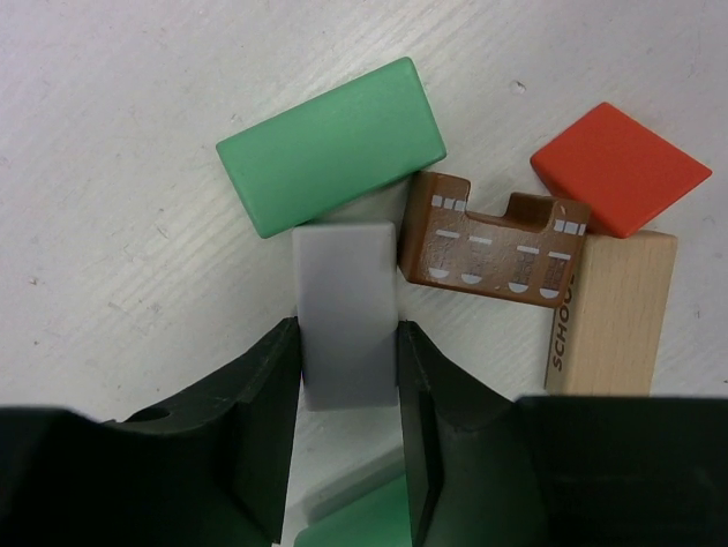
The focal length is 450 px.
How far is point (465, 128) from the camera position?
14.5 cm

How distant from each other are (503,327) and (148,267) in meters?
0.123

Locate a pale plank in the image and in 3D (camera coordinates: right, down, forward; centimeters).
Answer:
(612,309), at (8.2, 1.2, 14.6)

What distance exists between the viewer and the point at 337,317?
13.8cm

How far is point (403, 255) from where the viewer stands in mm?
137

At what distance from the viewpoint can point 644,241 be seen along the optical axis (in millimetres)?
141

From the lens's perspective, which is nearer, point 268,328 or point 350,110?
point 350,110

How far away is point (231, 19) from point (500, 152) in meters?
0.092

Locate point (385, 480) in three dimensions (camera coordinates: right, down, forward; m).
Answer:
(0.008, 0.079, 0.170)

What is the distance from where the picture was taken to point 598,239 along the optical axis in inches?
5.45

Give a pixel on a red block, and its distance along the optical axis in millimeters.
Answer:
(617, 167), 130 millimeters

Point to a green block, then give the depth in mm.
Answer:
[329, 145], 127 mm

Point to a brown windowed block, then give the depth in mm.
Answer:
(496, 246), 121 mm

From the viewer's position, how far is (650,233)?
14.5cm

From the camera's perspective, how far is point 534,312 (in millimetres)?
161

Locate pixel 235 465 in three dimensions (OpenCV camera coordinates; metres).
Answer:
(-0.023, 0.034, 0.079)

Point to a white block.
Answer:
[346, 286]

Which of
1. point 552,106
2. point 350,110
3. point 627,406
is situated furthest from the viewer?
point 552,106

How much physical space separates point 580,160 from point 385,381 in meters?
0.090

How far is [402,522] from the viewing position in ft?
0.479

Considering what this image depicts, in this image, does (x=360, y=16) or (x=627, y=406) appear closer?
(x=627, y=406)

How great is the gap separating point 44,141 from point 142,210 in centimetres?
3.3
